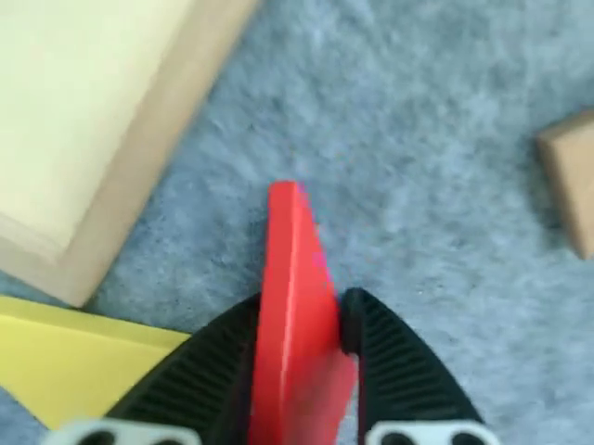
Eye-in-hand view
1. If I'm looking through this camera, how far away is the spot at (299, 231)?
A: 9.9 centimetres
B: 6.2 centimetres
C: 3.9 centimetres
A
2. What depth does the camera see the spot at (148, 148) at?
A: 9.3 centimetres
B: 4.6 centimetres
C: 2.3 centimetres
A
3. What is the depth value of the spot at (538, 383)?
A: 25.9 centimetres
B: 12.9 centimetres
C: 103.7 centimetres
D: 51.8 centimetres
B
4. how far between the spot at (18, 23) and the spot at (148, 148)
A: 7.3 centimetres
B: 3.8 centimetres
B
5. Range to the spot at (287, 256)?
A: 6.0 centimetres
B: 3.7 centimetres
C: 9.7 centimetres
C
